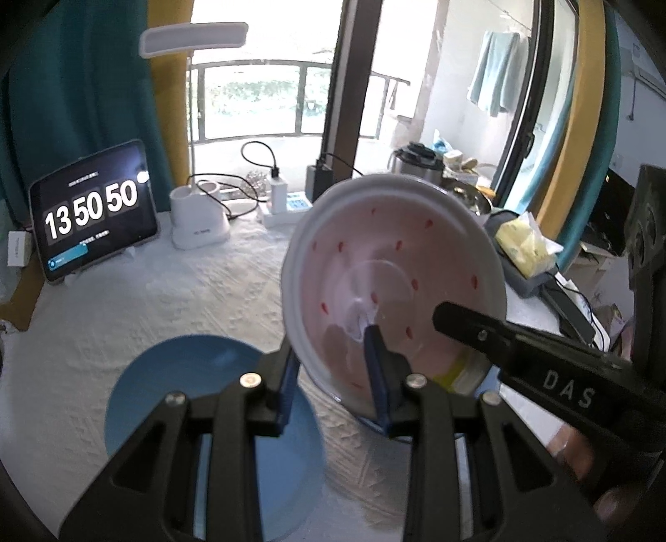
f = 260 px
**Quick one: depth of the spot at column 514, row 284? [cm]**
The camera is 37.2 cm from the spot at column 514, row 284.

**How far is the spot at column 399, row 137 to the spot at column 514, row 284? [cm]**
That's roughly 199.9 cm.

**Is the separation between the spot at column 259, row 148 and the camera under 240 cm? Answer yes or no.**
Yes.

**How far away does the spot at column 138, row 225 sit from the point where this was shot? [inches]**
12.7 in.

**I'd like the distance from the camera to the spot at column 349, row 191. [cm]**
12.0 cm or so.

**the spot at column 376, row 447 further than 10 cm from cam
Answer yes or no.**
Yes.

